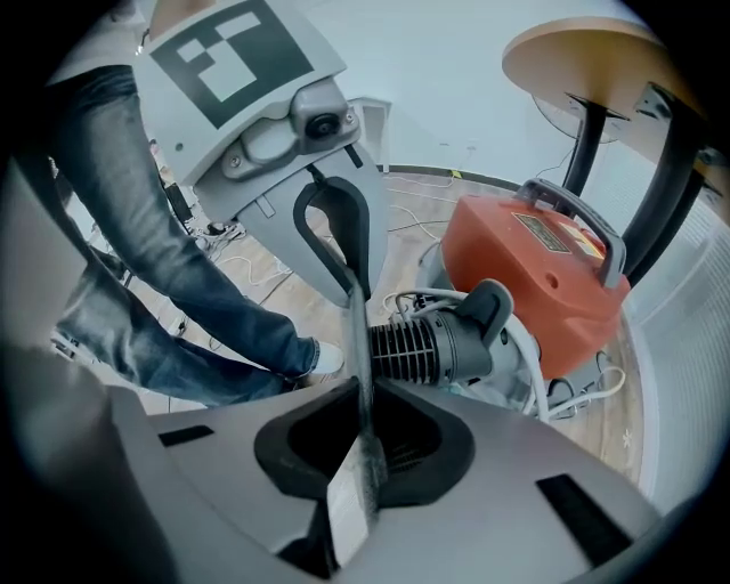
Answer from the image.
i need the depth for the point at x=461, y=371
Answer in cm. Around 10.7 cm
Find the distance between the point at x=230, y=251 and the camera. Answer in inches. Around 39.3 in
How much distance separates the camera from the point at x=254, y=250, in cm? Around 94.8 cm
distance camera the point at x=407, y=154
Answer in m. Around 1.469 m
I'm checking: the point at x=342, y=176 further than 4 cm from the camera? Yep
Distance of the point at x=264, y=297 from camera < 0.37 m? Nope
